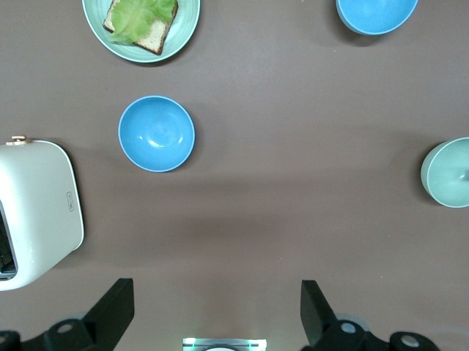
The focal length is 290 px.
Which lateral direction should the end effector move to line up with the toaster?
left
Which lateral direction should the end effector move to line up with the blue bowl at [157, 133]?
left
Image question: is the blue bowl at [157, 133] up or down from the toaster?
up
